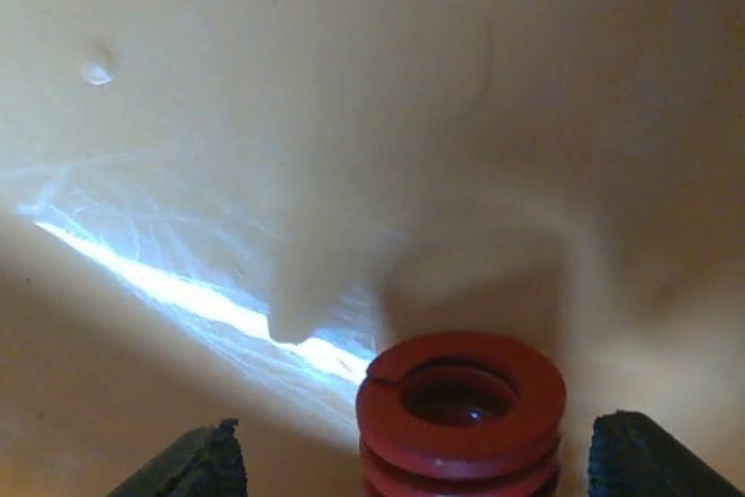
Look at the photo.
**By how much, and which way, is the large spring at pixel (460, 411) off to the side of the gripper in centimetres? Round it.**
Should be 1 centimetre right.

